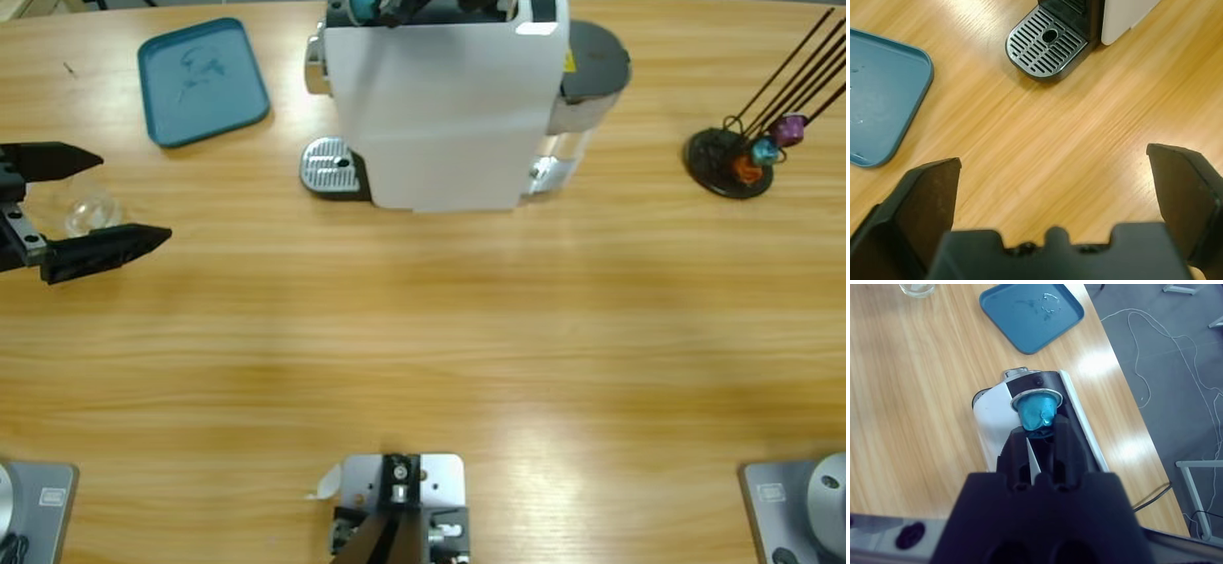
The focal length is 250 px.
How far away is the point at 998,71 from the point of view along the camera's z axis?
1.120 feet

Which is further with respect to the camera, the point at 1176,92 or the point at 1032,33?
the point at 1032,33

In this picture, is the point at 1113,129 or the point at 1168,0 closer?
the point at 1113,129

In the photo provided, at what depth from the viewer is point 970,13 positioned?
0.379 meters

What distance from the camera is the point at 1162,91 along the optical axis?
295 millimetres

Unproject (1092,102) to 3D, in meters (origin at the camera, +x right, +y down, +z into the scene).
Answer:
(0.068, -0.045, 0.305)

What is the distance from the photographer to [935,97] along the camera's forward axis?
345mm

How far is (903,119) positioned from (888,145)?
3.8 cm

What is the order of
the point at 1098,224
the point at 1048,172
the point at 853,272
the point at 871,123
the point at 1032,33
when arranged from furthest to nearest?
the point at 871,123, the point at 1032,33, the point at 1048,172, the point at 1098,224, the point at 853,272

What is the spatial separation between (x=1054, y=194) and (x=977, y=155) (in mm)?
106

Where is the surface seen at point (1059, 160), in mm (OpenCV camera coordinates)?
(27, 24, 288)

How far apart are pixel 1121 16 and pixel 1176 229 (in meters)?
0.267

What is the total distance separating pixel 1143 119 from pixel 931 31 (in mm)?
312

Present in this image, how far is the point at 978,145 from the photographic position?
1.027 feet

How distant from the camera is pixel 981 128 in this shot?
0.320 metres

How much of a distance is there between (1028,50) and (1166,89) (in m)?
0.170

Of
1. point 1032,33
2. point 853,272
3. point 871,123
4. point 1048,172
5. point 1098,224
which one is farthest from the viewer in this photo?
point 871,123

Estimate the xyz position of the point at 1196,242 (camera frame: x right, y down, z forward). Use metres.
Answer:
(0.053, 0.034, 0.075)

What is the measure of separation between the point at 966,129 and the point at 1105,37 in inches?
7.86

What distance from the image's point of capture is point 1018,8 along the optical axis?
36.8 centimetres

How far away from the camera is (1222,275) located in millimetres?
69

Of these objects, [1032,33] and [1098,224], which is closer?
[1098,224]

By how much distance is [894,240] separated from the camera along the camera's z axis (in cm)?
7.4
